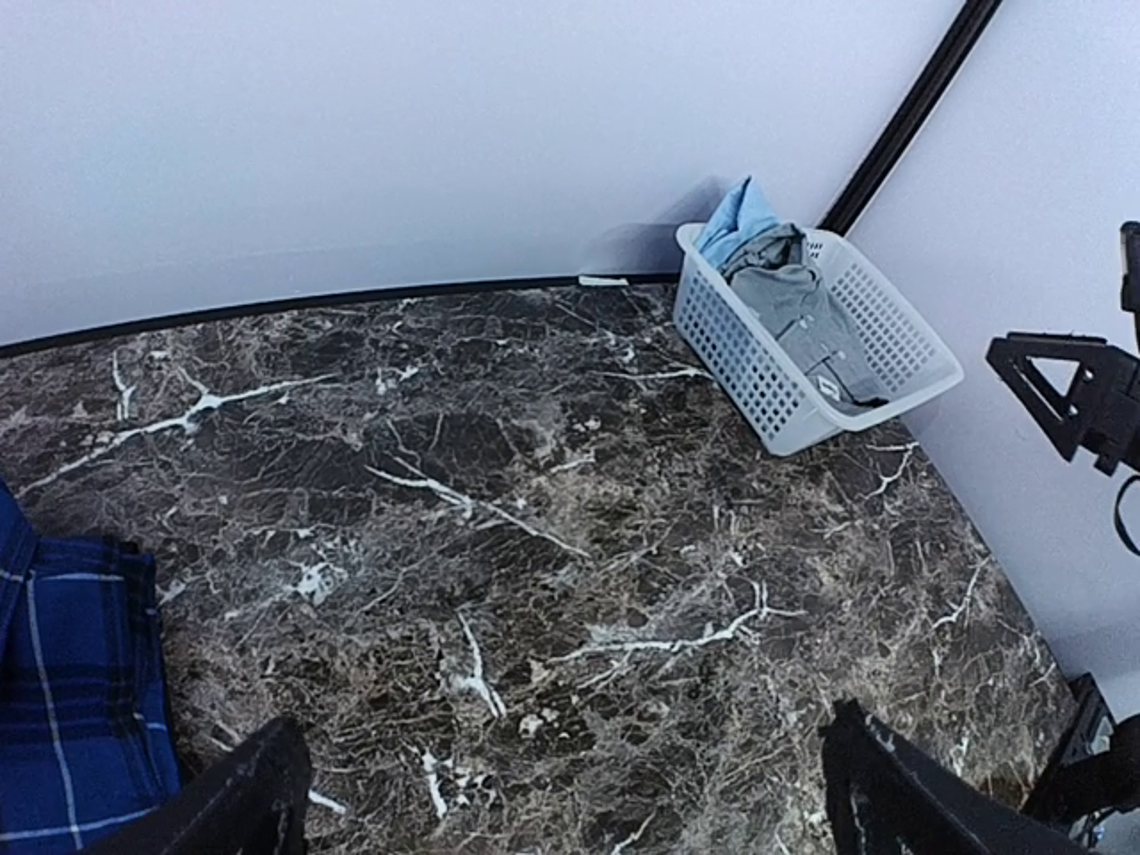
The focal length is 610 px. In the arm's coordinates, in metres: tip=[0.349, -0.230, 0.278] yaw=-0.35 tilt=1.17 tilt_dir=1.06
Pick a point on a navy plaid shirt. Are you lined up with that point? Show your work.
Navy plaid shirt: pixel (89, 765)
Where the gripper would land if lowered vertically: (401, 828)
Offset right in the image ≈ -0.160 m
Offset up in the image ≈ -0.007 m (as if seen from straight overhead; perspective puts the point's pixel above the landing spot)
Image right, in the arm's axes = (cos(yaw), sin(yaw)) = (cos(-0.35), sin(-0.35)) = (0.939, -0.343)
Image up, in the arm's axes = (-sin(yaw), cos(yaw)) = (0.343, 0.939)
Move = offset right × image right + offset up × image up = -0.160 × (0.939, -0.343) + (-0.007) × (0.343, 0.939) = (-0.153, 0.048) m
Target = tip + move = (0.349, -0.230) + (-0.153, 0.048) = (0.196, -0.182) m
Length of the move = √((-0.153)² + 0.048²) = 0.160 m
Lined up (within 0.02 m)? 0.160 ≥ 0.02, so no
